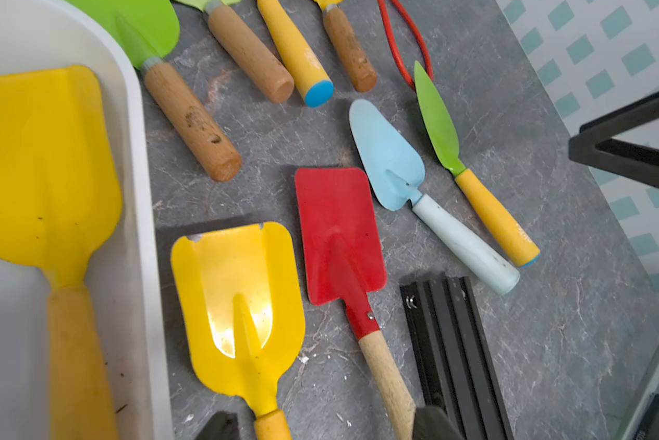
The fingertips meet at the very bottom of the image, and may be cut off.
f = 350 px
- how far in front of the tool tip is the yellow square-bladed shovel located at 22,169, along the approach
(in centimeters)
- Estimated 10 centimeters.
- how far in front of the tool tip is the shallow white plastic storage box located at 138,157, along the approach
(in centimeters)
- Estimated 9 centimeters.
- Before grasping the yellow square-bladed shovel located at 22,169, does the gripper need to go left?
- Yes.
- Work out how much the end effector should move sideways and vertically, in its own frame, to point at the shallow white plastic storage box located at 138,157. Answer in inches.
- Move 3 inches left and 2 inches up.
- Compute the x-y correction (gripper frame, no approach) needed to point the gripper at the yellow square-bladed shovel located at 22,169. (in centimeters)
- Move the gripper 15 centimeters left and 4 centimeters up.
